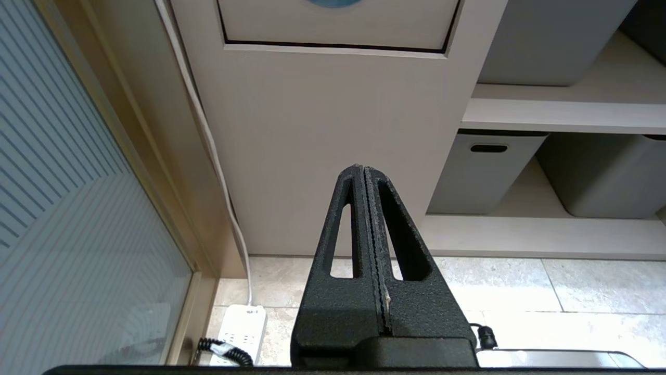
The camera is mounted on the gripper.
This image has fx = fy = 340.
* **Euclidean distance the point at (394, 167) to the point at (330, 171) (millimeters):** 126
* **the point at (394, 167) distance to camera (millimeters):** 666
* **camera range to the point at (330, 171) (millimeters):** 675
